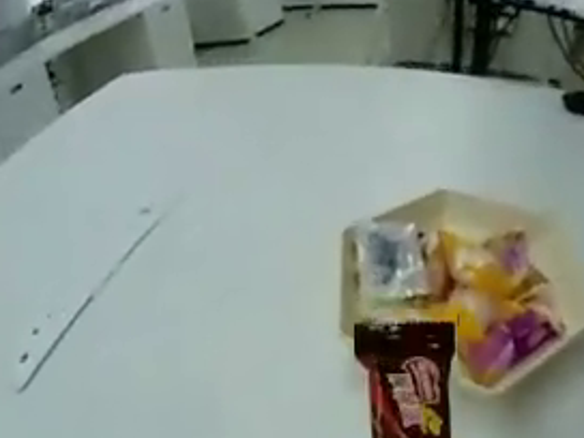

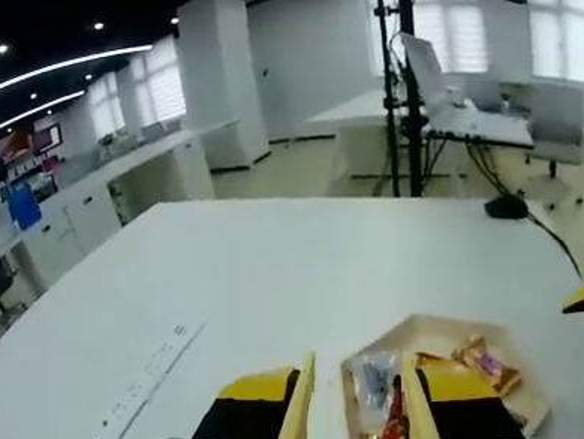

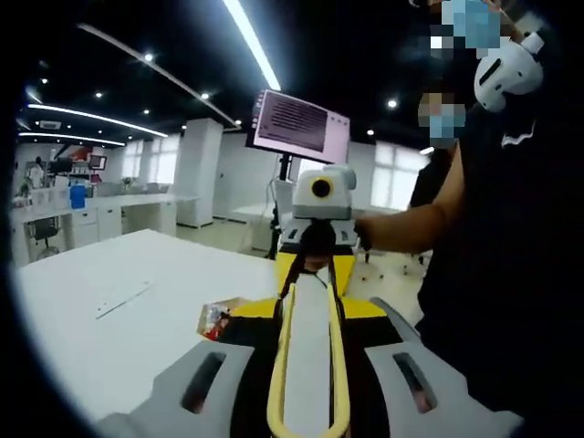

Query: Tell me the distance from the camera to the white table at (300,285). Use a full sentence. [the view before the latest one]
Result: The distance from the camera to the white table at (300,285) is 0.506m.
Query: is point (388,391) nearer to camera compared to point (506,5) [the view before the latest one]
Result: yes
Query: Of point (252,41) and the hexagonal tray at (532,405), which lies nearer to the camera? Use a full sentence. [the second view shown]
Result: For point (252,41) versus the hexagonal tray at (532,405), closer to the camera is the hexagonal tray at (532,405).
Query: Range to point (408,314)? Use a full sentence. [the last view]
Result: Relative to the camera, point (408,314) sits at a depth of 1.635m.
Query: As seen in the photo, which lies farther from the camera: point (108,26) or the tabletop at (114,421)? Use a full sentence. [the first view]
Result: Given point (108,26) and the tabletop at (114,421), the farther one from the lens is point (108,26).
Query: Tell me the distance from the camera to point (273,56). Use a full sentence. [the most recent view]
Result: Point (273,56) sits 2.007m from the camera.
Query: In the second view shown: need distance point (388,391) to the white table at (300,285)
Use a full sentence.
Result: The 3D distance between point (388,391) and the white table at (300,285) comes to 0.256m.
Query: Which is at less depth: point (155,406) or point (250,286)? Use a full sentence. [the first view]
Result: For point (155,406) versus point (250,286), closer to the camera is point (155,406).
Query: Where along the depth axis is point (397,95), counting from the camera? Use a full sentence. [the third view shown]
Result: Point (397,95) has a depth from the camera of 2.603m.
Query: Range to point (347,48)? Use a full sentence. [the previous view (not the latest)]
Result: Point (347,48) has a depth from the camera of 4.007m.
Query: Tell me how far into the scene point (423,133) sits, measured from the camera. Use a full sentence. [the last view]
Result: The distance from the camera to point (423,133) is 3.737m.
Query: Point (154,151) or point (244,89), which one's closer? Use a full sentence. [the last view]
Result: Checking point (244,89) against point (154,151), the one with less depth is point (244,89).
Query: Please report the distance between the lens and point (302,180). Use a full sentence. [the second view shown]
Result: The image puts point (302,180) at a depth of 3.398m.
